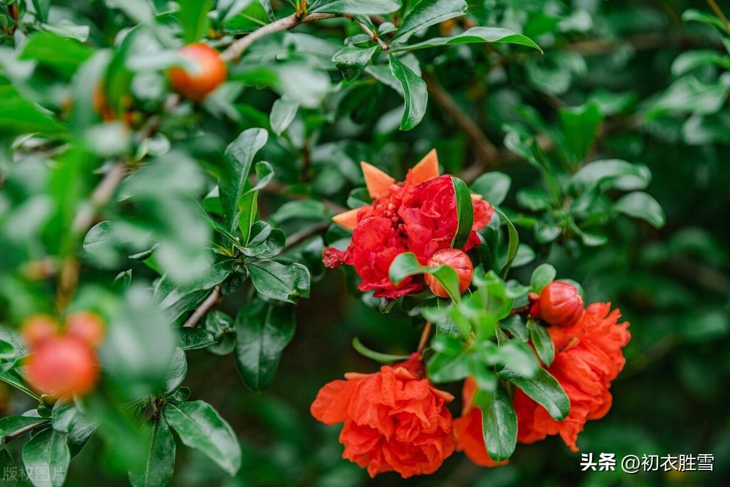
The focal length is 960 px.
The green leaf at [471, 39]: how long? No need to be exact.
about 5 centimeters

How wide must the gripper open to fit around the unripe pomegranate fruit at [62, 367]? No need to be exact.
about 2 centimeters

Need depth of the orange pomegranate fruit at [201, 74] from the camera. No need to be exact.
about 28 centimeters

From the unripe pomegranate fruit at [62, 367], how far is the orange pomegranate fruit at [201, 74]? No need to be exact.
about 9 centimeters

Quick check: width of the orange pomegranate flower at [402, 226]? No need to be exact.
about 5 centimeters

